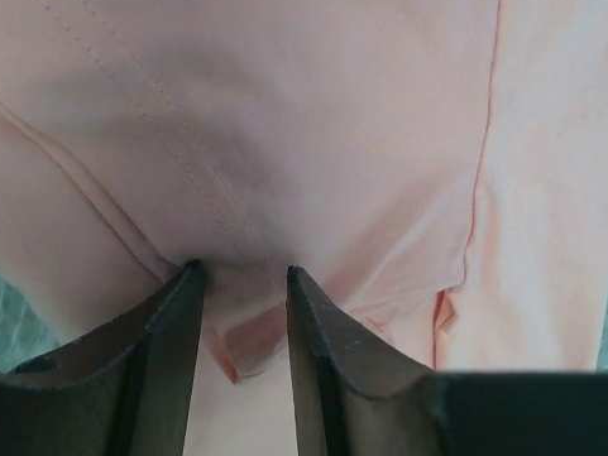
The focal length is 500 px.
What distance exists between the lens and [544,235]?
8.93 inches

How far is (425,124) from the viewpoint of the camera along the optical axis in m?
0.168

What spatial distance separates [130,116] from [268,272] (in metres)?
0.064

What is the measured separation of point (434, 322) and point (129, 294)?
0.131m

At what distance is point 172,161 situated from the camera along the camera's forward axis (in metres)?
0.128

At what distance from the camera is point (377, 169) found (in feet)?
0.539

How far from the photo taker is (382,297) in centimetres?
18.8

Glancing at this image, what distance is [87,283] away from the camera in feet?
0.423

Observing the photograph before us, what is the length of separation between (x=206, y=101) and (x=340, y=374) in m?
0.082

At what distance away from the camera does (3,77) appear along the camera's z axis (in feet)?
0.337

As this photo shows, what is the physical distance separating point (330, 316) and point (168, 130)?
0.062 m

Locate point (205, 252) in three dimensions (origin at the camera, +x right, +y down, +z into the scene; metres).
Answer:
(-0.029, 0.007, 0.143)

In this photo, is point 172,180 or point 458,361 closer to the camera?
point 172,180

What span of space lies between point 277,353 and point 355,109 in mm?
85

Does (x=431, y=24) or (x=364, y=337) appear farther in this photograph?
(x=431, y=24)

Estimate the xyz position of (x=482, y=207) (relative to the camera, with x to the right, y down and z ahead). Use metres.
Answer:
(0.069, -0.008, 0.200)

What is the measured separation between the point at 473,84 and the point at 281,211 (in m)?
0.082

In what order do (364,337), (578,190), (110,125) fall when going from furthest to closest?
(578,190)
(110,125)
(364,337)

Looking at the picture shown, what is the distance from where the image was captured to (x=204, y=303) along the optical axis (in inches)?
5.93

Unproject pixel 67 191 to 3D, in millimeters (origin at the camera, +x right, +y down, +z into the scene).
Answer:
(-59, -9, 119)

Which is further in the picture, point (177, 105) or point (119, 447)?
point (177, 105)

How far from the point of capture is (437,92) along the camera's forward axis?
16.6 cm

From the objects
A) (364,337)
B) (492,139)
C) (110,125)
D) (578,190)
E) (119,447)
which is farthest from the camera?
(578,190)
